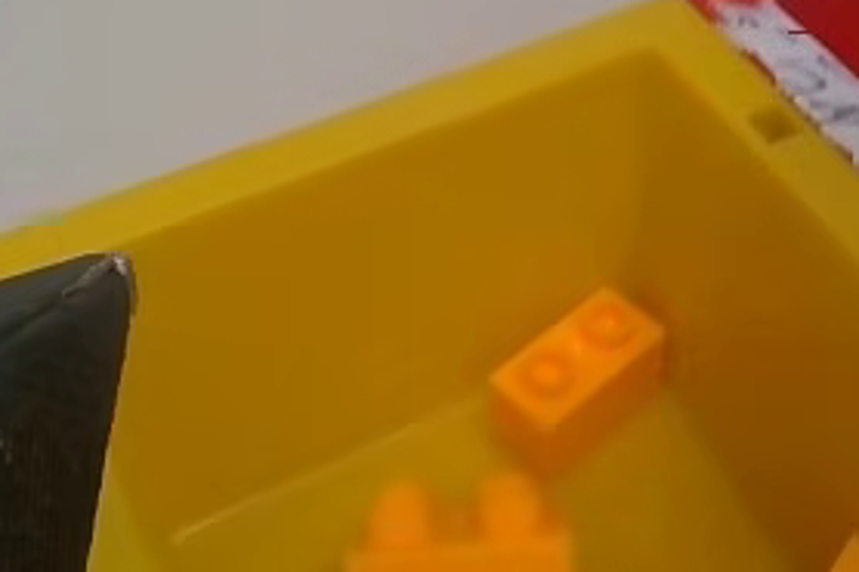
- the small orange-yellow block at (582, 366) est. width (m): 0.020
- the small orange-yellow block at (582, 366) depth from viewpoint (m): 0.209
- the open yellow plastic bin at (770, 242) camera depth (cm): 17.5
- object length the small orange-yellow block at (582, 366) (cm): 3.3
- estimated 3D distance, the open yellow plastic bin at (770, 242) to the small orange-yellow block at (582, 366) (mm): 47
